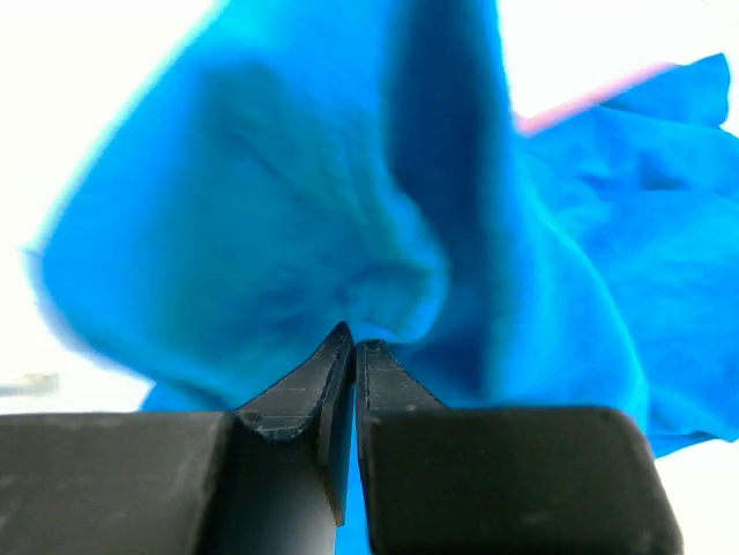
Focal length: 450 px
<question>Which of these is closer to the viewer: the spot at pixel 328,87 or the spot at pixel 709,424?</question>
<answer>The spot at pixel 328,87.</answer>
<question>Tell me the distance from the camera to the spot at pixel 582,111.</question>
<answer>10.8 inches.</answer>
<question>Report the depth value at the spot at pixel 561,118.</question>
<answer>10.8 inches.</answer>
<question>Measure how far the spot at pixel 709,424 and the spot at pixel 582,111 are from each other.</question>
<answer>7.4 inches.</answer>
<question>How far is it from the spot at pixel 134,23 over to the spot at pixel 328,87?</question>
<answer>15.3 inches.</answer>
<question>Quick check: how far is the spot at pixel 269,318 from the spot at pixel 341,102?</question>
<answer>4.0 inches.</answer>
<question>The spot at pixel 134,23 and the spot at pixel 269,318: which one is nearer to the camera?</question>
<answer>The spot at pixel 269,318.</answer>
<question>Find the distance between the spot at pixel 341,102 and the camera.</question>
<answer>6.7 inches.</answer>
